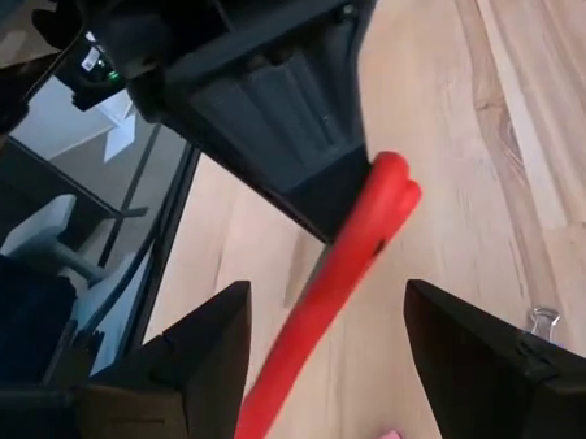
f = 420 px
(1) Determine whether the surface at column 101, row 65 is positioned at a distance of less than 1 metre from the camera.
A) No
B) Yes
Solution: B)
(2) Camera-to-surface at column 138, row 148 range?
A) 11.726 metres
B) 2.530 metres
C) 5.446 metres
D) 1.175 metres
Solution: B)
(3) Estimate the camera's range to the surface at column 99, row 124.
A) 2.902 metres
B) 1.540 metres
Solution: A)
